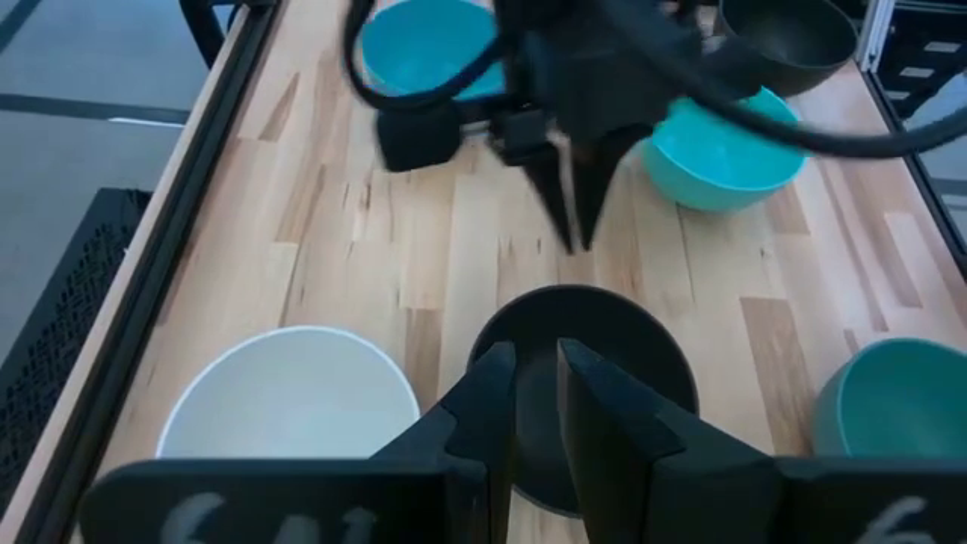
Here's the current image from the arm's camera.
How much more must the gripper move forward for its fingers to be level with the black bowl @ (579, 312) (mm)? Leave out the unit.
230

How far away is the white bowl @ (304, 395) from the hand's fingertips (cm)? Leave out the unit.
28.5

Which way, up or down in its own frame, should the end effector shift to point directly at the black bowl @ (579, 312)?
down

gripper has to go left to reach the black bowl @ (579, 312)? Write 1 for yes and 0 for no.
0

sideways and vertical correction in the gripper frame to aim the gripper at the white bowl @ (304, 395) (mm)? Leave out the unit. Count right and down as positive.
[-142, 142]

